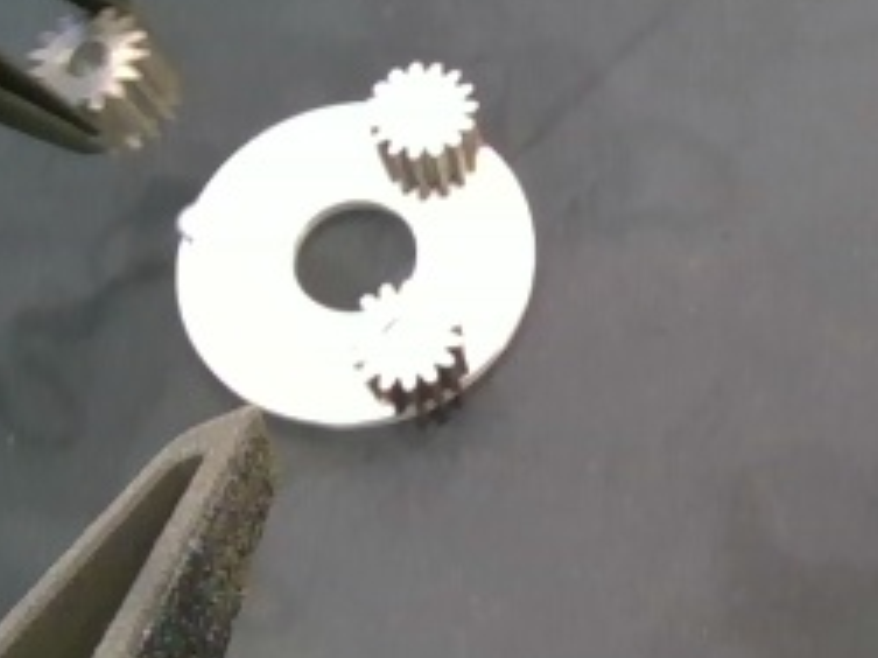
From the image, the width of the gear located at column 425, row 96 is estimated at 0.039 m.
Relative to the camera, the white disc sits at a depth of 0.429 m.
